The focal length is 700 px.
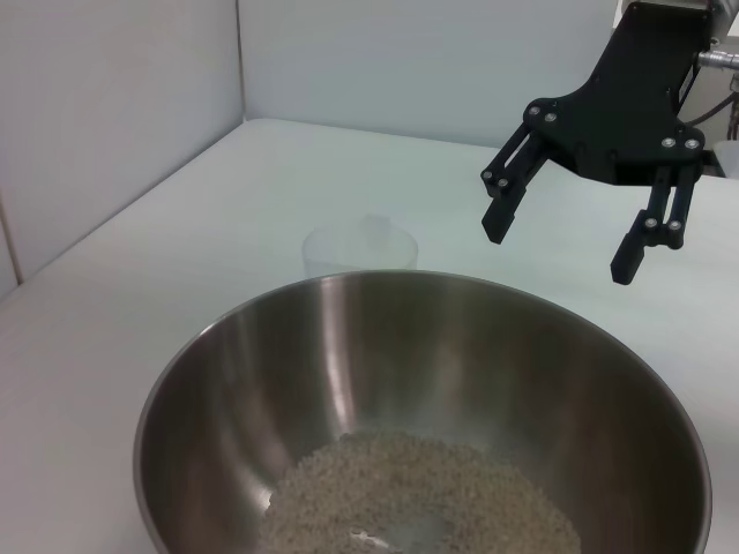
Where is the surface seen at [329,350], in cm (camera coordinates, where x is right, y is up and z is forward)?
(-1.8, -3.9, 38.4)

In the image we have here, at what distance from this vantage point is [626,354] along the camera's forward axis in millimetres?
323

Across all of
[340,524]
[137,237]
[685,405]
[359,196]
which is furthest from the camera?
[359,196]

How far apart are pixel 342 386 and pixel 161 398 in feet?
0.425

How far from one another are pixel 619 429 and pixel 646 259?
0.960ft

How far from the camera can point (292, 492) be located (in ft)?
1.162

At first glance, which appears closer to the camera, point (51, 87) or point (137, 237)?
point (51, 87)

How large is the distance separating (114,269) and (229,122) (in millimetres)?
316

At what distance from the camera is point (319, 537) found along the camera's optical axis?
0.336m

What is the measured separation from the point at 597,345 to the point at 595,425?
0.123ft

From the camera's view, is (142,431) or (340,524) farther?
(340,524)

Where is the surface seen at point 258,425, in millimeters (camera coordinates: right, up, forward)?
(-52, -73, 353)

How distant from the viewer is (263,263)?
1.837 feet

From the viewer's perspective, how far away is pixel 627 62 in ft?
1.180

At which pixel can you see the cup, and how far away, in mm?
(360, 248), 581 mm

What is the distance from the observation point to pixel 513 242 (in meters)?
0.596

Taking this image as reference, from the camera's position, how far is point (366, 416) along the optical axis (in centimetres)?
39.2

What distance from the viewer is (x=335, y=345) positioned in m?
0.386
